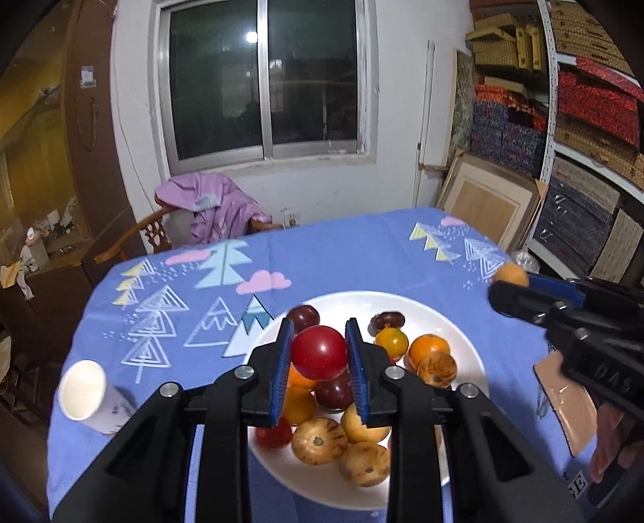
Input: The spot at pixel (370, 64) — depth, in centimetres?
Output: 100.3 centimetres.
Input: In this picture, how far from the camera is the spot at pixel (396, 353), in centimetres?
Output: 24.4 centimetres.
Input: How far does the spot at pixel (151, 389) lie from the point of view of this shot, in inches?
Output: 8.9 inches.
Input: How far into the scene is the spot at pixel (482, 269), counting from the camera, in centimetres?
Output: 40.2 centimetres.
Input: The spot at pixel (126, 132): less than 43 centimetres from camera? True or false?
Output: False.
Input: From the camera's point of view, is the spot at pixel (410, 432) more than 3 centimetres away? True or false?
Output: True.
